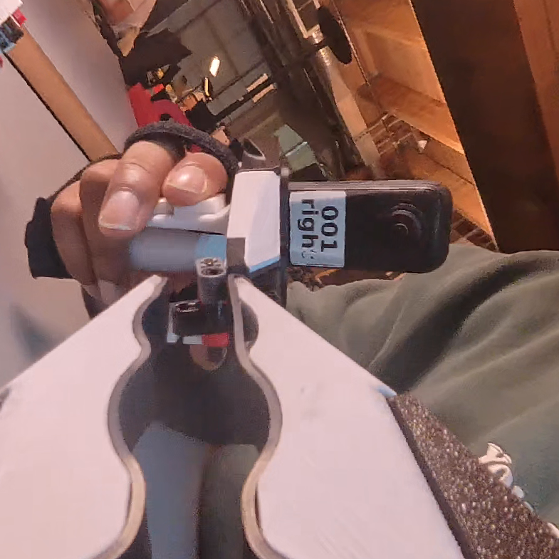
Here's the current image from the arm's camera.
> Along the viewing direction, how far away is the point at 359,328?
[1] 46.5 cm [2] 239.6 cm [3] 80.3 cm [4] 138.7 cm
1
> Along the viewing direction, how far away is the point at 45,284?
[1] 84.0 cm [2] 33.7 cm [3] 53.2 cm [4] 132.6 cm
2
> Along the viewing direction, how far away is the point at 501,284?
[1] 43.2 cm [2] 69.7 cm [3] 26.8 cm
1
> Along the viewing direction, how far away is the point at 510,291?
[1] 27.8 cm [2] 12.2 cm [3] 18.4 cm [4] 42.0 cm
4
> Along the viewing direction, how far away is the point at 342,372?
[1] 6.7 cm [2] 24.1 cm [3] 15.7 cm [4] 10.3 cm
4
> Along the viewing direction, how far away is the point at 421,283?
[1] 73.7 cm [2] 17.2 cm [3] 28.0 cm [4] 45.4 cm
4
